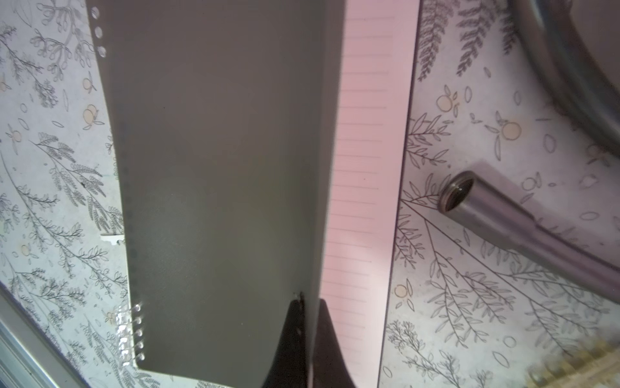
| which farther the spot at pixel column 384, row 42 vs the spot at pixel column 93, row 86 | The spot at pixel column 93, row 86. |
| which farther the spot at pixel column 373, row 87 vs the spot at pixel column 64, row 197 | The spot at pixel column 64, row 197. |
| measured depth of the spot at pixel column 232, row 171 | 4.4 inches. |
